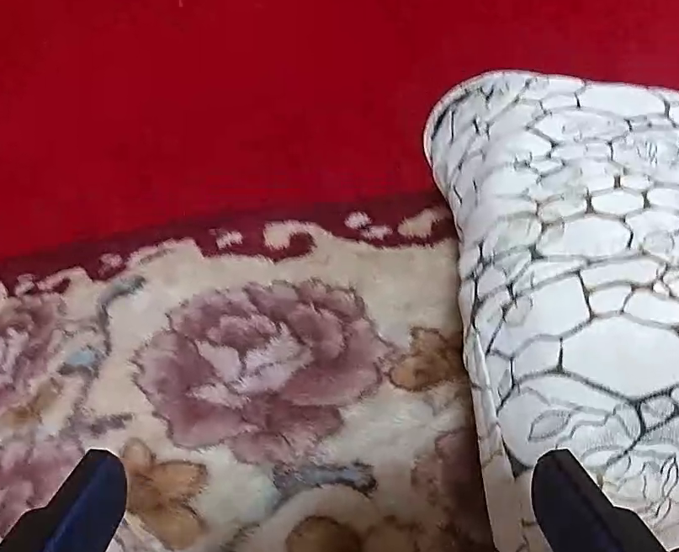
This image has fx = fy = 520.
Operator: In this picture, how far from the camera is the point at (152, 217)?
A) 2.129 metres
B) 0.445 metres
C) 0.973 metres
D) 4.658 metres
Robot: B
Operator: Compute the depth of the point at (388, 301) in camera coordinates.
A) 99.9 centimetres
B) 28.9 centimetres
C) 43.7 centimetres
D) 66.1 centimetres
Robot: B
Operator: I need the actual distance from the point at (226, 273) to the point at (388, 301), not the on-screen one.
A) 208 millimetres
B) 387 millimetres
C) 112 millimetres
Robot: C
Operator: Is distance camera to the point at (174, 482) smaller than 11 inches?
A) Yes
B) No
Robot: A
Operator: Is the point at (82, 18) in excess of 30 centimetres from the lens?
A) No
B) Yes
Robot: B
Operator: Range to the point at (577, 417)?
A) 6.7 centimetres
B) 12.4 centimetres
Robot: B
